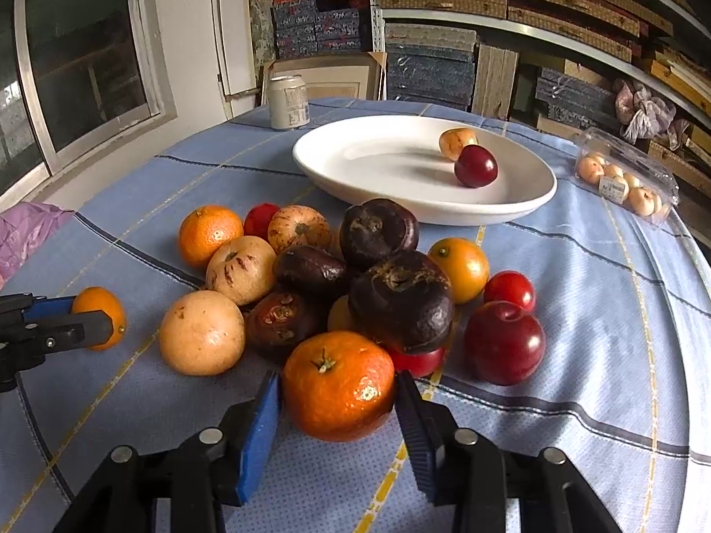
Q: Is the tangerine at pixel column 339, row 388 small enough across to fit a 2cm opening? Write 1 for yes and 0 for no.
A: 0
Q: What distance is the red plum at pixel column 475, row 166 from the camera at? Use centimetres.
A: 23.1cm
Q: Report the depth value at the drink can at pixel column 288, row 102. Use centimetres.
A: 39.8cm
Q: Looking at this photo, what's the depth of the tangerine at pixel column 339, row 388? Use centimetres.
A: 10.2cm
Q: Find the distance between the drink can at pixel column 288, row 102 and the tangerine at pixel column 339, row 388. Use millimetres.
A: 455mm
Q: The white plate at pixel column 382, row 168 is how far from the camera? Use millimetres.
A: 289mm
